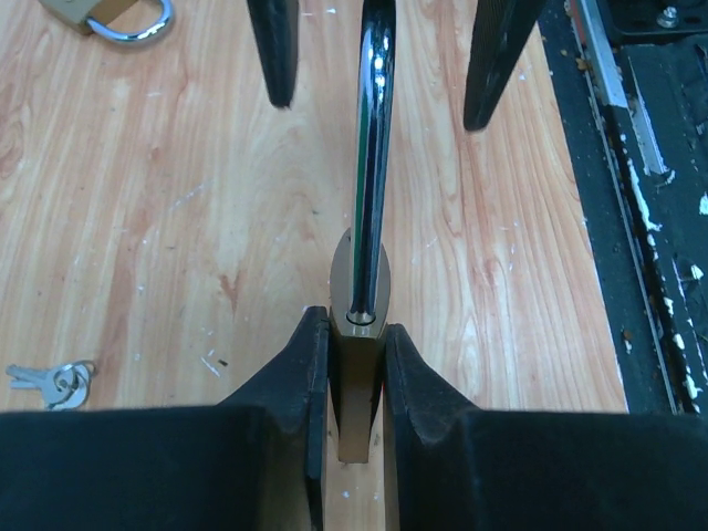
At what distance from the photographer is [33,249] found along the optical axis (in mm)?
288

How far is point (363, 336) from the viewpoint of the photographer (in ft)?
0.352

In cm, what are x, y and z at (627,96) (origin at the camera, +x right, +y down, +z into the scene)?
(17.7, -10.9, 30.3)

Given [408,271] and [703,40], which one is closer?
[408,271]

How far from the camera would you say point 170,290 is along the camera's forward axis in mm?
270

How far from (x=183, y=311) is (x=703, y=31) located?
38.0cm

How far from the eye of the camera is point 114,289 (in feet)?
0.895

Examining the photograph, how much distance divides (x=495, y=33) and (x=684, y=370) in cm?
21.6

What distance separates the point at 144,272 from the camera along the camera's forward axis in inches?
10.86

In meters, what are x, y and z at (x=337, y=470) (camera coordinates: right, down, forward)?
(-0.008, 0.098, 0.226)

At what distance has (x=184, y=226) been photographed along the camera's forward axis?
0.939 ft

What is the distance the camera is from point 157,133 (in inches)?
12.44

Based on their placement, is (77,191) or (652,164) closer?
(652,164)

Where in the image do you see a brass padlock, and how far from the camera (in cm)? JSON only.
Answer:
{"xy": [356, 398], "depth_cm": 11.8}

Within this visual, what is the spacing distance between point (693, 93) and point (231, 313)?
0.317 meters

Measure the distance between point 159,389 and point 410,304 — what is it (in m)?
0.138

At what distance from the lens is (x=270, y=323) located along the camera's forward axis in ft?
0.847

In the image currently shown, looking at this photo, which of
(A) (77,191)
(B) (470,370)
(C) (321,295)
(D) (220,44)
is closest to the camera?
(B) (470,370)
